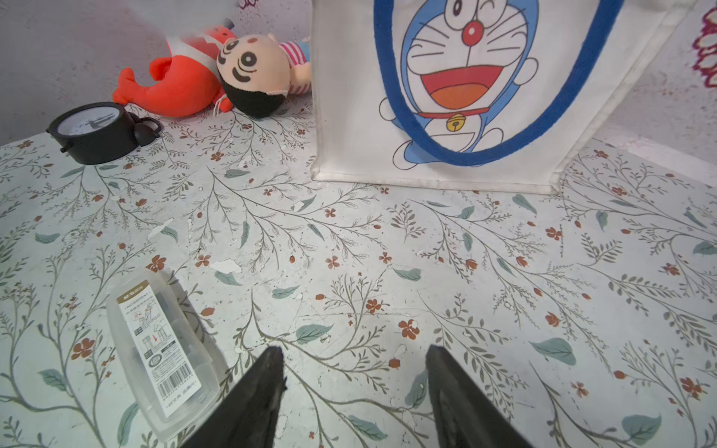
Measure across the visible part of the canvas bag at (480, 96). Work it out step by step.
Physical size: about 31.0 cm
Edges: (313, 96), (623, 96)
Size in the image = 623 - 313 = 310 px
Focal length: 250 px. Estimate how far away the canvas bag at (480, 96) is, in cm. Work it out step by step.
Distance from the camera = focal length * physical size / size in the image = 250 * 31.0 / 310 = 25.0 cm
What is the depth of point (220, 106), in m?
0.422
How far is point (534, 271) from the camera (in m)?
0.254
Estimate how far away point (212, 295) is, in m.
0.235
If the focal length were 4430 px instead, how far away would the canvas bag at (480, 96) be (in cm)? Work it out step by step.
Distance from the camera = focal length * physical size / size in the image = 4430 * 31.0 / 310 = 443.0 cm
